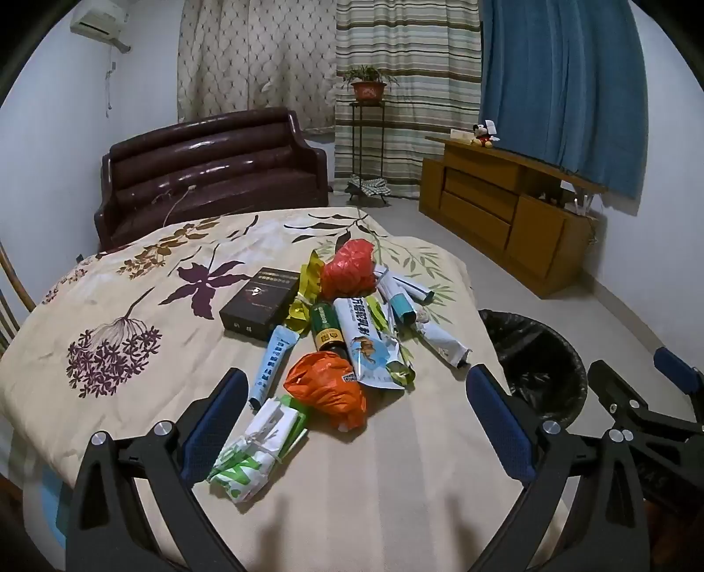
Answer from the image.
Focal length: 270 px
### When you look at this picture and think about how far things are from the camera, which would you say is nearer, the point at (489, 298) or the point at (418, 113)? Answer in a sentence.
Measured from the camera, the closer of the point at (489, 298) and the point at (418, 113) is the point at (489, 298).

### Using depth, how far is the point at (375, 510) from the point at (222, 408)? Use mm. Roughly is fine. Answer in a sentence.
The estimated distance from the point at (222, 408) to the point at (375, 510) is 116 millimetres.

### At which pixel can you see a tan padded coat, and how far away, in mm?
I can't see the tan padded coat here.

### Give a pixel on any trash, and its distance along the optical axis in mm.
(368, 352), 200 millimetres

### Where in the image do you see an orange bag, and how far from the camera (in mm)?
(328, 390), 164 millimetres

